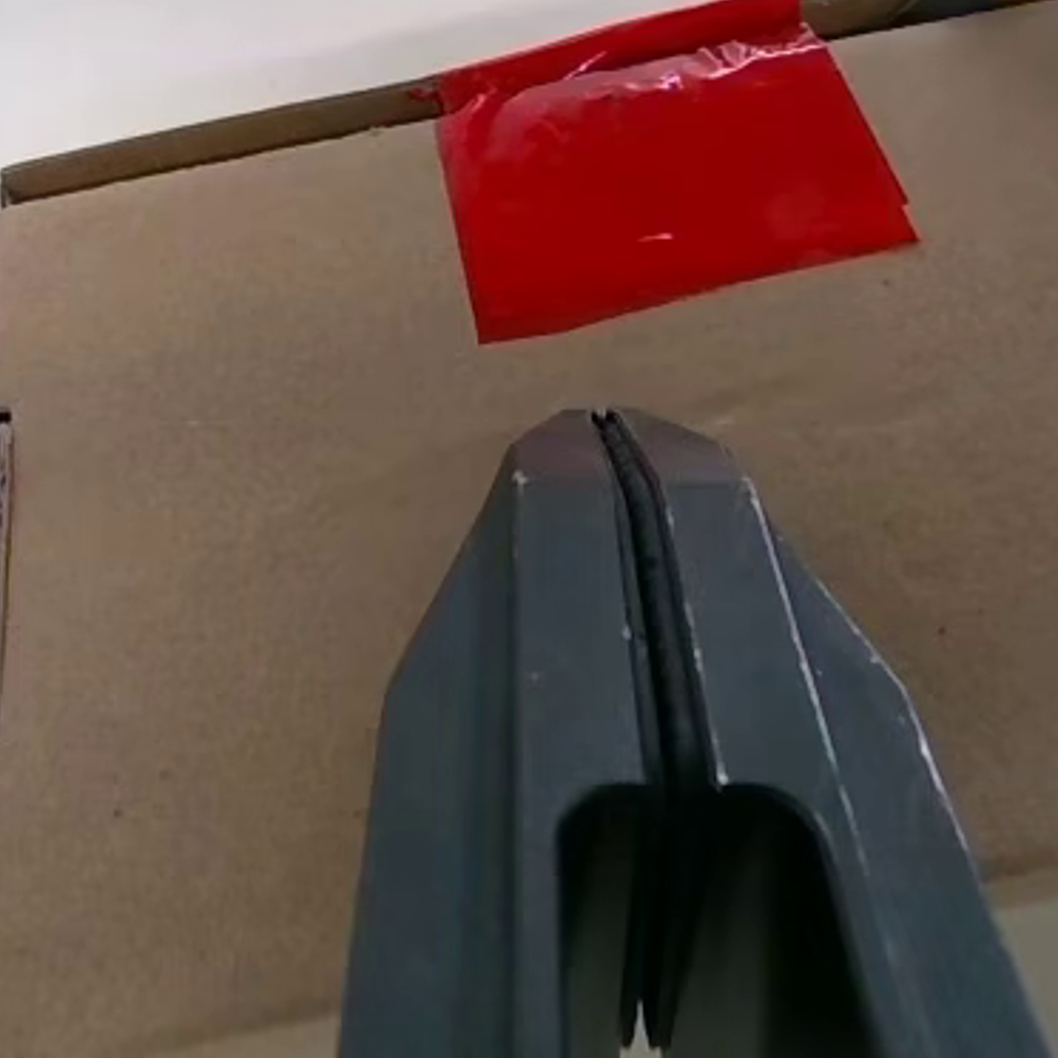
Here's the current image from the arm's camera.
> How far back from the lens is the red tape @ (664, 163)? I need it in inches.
4.9 inches
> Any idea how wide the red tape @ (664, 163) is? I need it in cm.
4.7 centimeters
